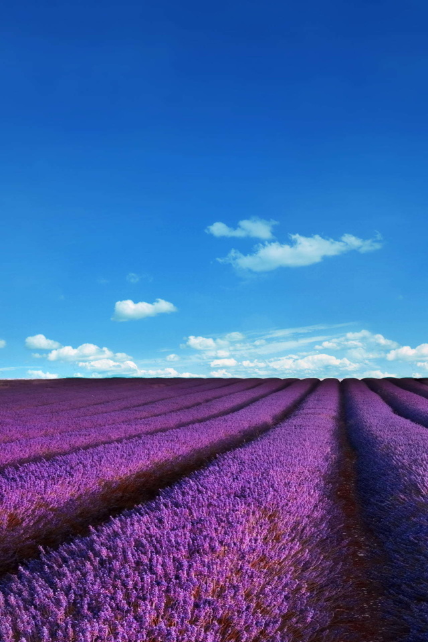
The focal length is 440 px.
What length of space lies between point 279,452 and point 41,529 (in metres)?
2.75

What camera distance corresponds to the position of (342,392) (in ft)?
73.8

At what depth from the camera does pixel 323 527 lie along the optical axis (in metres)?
3.46

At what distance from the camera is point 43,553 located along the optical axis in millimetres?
2574

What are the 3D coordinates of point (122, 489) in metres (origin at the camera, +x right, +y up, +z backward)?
(-1.07, -1.96, -5.11)

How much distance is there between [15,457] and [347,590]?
16.3ft

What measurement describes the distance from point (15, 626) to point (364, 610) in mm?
2228

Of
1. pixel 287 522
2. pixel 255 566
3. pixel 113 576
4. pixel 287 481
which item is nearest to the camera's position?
pixel 113 576

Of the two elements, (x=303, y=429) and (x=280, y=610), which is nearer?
(x=280, y=610)

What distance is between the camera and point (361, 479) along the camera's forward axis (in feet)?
19.3

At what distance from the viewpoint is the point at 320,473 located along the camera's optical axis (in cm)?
485

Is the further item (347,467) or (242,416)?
(242,416)

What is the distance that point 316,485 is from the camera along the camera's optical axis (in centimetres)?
438

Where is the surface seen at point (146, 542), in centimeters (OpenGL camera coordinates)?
(-37, -119, -236)

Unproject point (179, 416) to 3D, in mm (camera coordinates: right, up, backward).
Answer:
(-870, -2407, -11055)

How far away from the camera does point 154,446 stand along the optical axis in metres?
6.34

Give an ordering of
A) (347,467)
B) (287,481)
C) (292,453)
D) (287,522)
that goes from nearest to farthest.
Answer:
(287,522) < (287,481) < (292,453) < (347,467)

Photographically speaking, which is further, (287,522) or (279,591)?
(287,522)

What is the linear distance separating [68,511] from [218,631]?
8.95 ft

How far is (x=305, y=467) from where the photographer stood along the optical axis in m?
4.74

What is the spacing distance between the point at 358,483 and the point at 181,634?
4621 millimetres

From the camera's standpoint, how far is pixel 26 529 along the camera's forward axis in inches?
151

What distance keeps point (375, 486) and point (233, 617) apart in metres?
3.72
